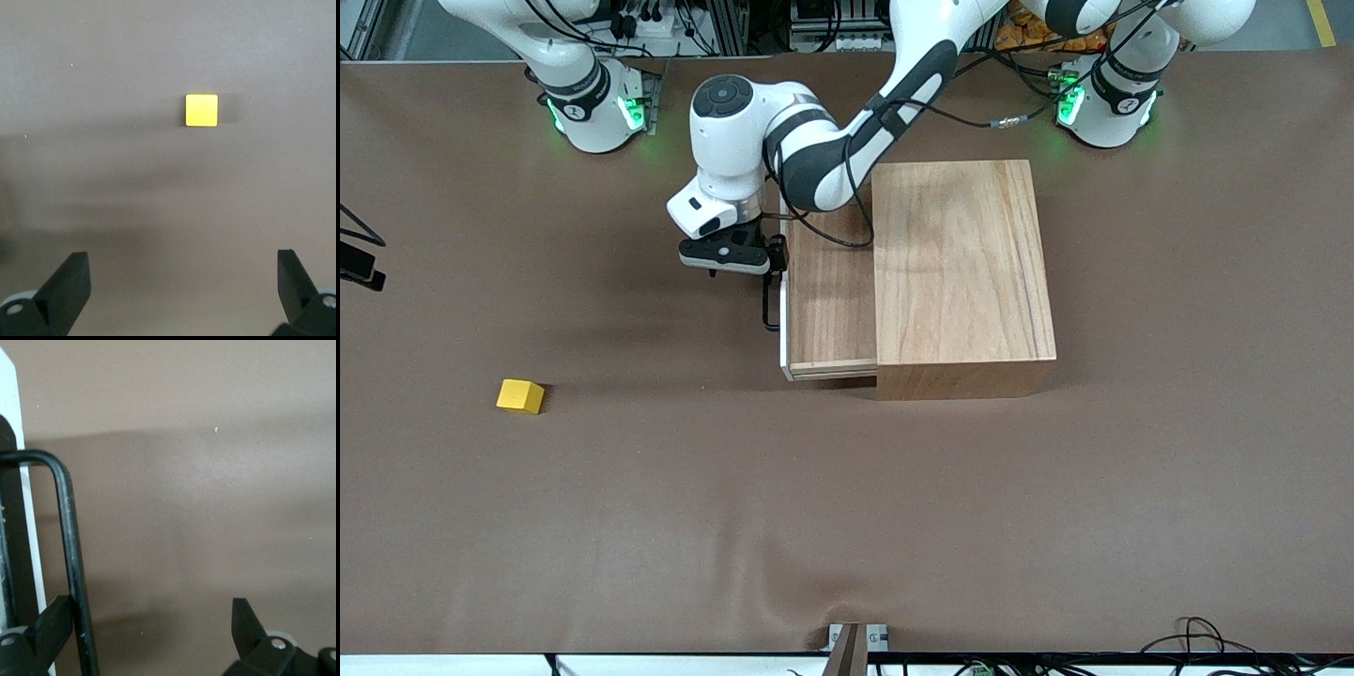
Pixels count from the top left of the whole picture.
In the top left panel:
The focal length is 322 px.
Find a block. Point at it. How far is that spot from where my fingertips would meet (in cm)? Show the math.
Where the fingertips would meet: at (183, 256), depth ≈ 16.4 cm
Block: at (201, 111), depth ≈ 51.6 cm
Forward = object depth - fingertip depth = 51.6 - 16.4 = 35.2 cm
Right of the fingertips ≈ 0.5 cm
Down from the fingertips ≈ -10.5 cm
Straight-line distance = sqrt(forward^2 + right^2 + down^2) = sqrt(35.2^2 + 0.5^2 + (-10.5)^2) = 36.7 cm
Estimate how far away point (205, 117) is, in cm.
51.7
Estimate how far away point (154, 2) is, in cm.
52.5
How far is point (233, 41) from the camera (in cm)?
53.5
